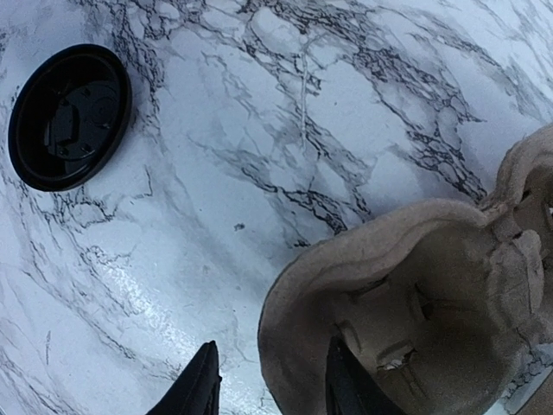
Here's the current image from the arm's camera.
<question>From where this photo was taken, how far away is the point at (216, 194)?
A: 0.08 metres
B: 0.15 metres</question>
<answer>B: 0.15 metres</answer>
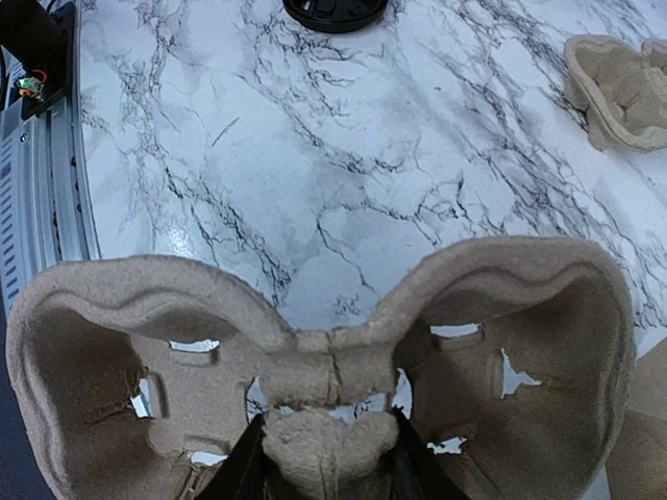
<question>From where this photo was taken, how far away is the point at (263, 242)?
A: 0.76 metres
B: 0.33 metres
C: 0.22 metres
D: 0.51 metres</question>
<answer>C: 0.22 metres</answer>
